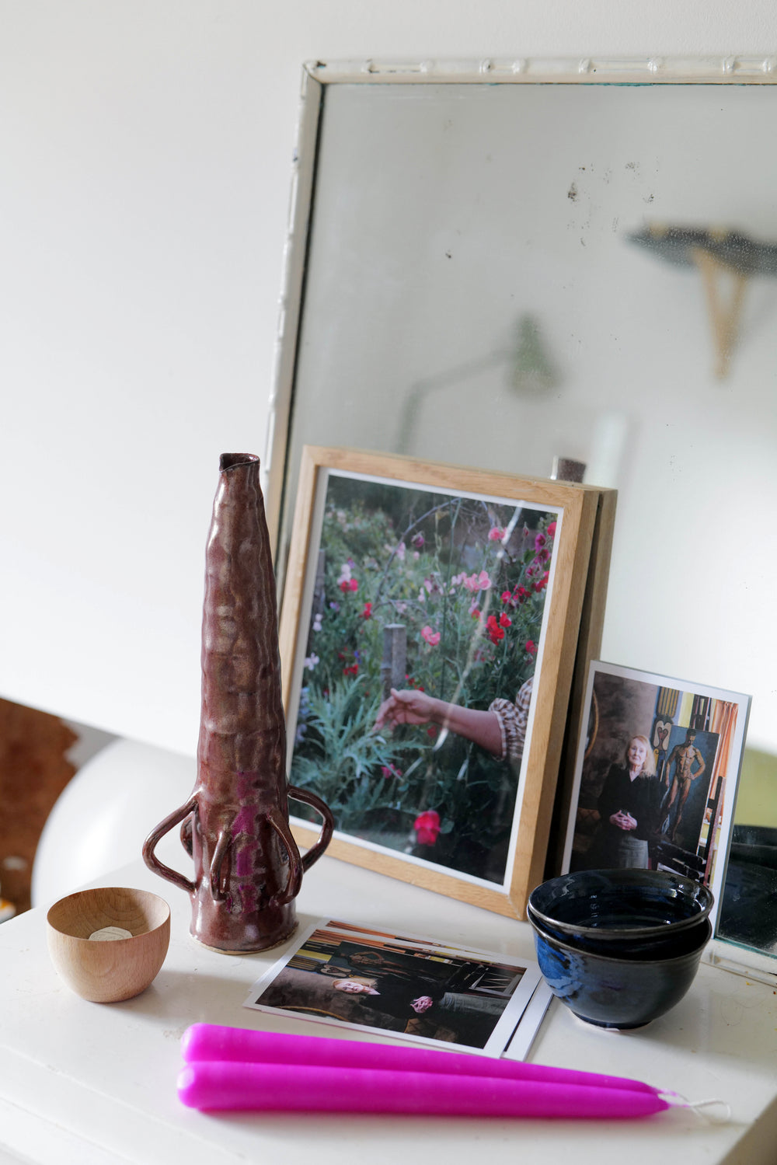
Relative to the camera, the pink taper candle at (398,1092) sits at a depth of 0.82 m.
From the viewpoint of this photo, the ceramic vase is 0.95 m away.
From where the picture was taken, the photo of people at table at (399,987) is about 0.92 m away.
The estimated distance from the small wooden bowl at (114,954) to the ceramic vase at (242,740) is 0.16 m.
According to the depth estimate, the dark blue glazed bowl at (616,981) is 0.86 m from the camera.
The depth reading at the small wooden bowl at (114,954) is 0.87 m.
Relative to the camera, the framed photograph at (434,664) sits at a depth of 1.07 m.
